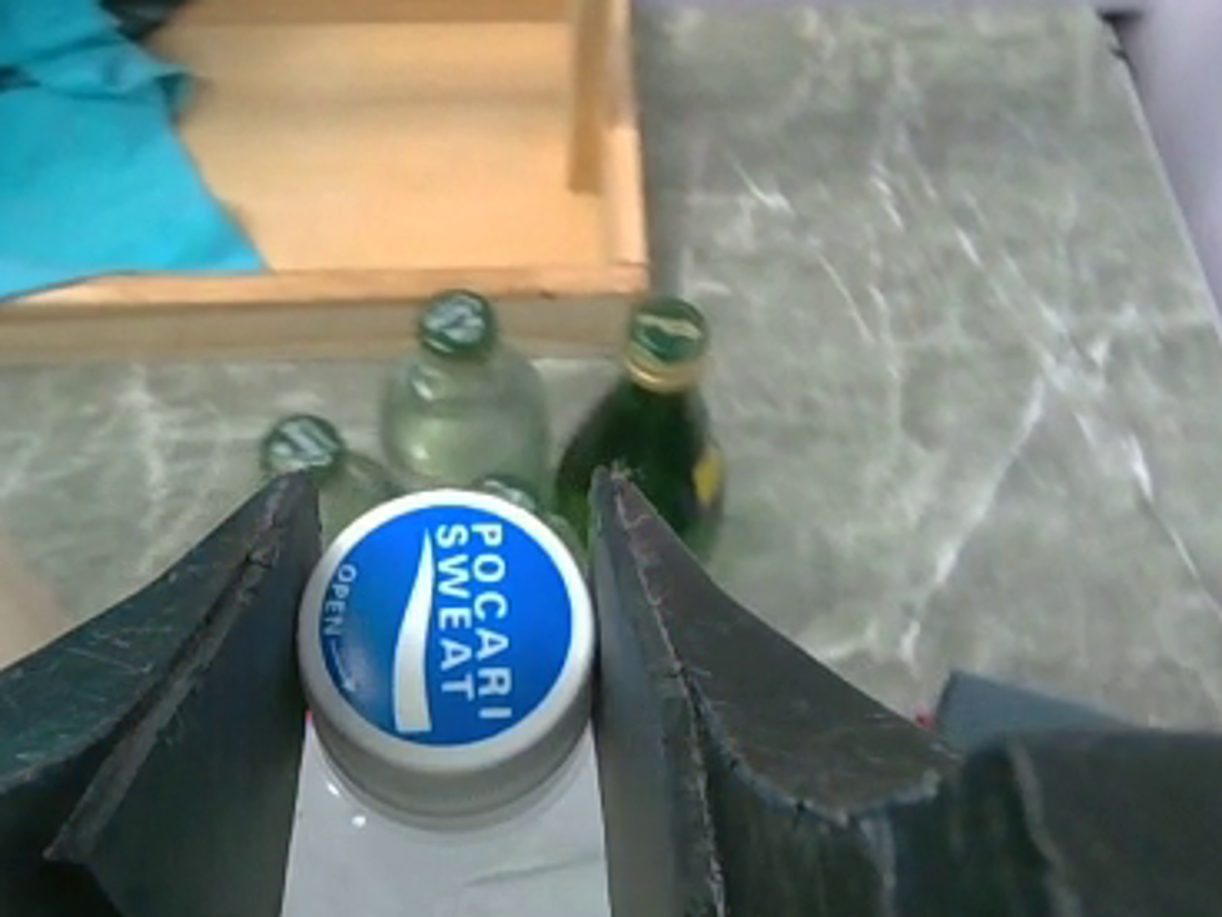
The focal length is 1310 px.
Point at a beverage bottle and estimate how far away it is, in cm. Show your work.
Position in the image: (459, 397)
Edge pixels: (386, 388), (542, 388)
Apparent size = 542 − 386 = 156 px
Actual size ≈ 5.6 cm
Distance = focal length × actual size ÷ apparent size = 1310 × 5.6 ÷ 156 = 47.0 cm
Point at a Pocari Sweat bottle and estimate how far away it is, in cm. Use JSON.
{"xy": [446, 762], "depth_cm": 12.0}
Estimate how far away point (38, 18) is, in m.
0.661
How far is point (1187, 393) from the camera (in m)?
0.613
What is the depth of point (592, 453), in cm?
47.1
